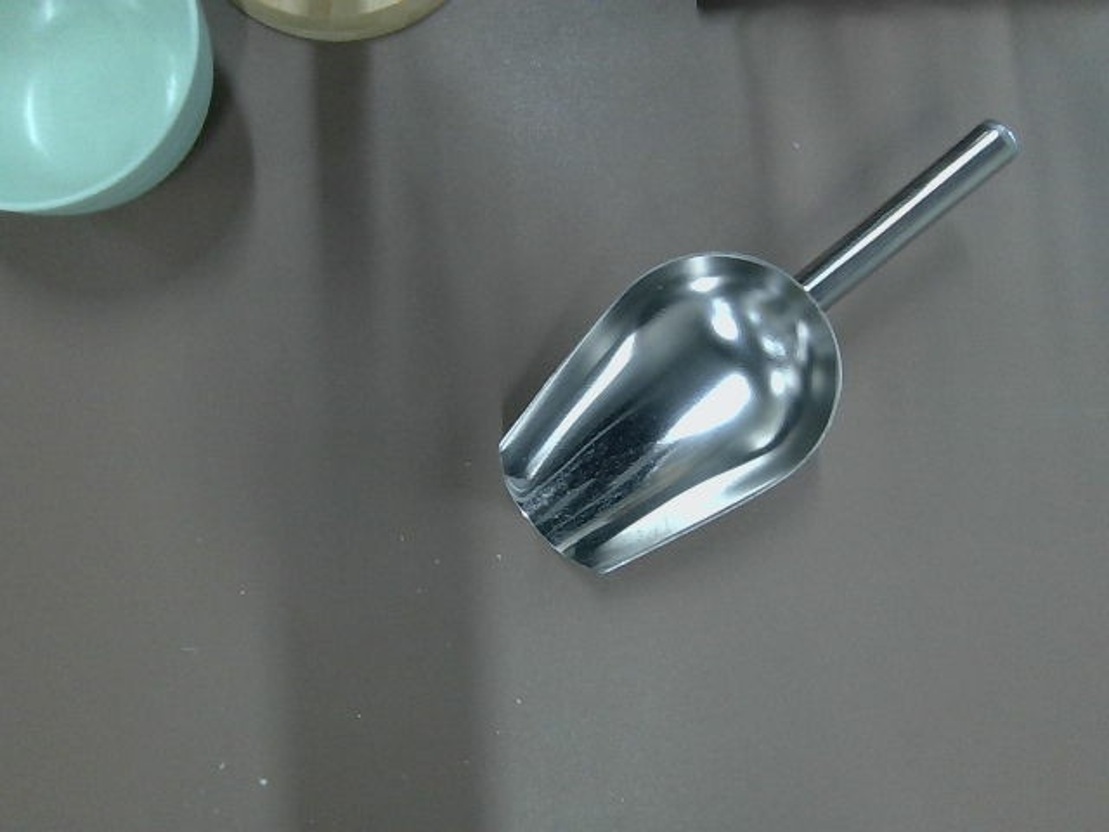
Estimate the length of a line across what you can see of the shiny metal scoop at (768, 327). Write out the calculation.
Physical size ≈ 7.9 cm
Edges: (724, 253), (828, 427)
Size in pixels = sqrt((828 - 724)^2 + (427 - 253)^2) = 203 px
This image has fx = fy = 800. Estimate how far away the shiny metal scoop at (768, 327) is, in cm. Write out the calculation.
Distance from the camera = focal length * physical size / size in pixels = 800 * 7.9 / 203 = 31.1 cm
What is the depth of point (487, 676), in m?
0.350
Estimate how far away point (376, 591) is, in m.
0.353
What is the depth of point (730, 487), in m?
0.326
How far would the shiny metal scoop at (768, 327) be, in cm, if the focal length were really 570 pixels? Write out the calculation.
Distance from the camera = focal length * physical size / size in pixels = 570 * 7.9 / 203 = 22.2 cm
